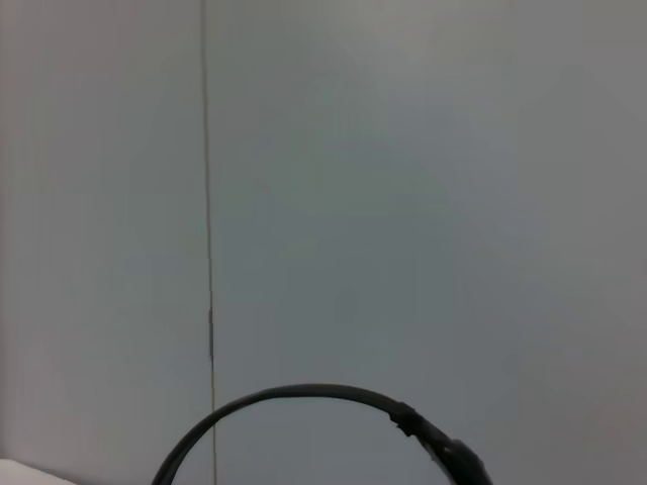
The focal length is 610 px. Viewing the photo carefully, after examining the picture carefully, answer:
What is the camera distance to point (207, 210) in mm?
570

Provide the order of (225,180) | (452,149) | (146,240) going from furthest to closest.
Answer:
1. (146,240)
2. (225,180)
3. (452,149)

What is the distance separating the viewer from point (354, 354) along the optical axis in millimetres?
474

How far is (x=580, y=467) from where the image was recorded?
0.37m

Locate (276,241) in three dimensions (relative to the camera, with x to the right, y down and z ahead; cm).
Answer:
(-4.6, -0.2, 52.1)

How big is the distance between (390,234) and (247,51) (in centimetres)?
21.4

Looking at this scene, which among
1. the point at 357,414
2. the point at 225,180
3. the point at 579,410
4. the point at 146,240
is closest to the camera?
the point at 579,410

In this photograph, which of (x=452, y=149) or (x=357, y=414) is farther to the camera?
(x=357, y=414)

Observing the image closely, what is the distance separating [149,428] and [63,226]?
0.25 meters

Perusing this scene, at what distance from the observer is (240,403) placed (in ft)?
1.82

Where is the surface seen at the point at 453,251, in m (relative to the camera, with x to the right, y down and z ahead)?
(0.084, 0.005, 0.418)

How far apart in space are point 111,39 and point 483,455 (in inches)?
20.96

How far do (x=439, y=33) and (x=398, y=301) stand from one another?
7.45 inches

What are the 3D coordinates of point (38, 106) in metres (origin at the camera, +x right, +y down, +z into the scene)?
(-0.338, -0.159, 0.717)

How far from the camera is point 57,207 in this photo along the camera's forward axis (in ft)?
2.31

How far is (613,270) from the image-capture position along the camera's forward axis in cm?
35.8

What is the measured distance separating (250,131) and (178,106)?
0.321 feet

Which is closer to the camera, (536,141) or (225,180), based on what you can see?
(536,141)

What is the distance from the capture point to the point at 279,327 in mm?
522

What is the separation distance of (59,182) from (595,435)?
1.970 feet

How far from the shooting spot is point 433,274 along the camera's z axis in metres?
0.43

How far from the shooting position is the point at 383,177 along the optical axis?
451mm
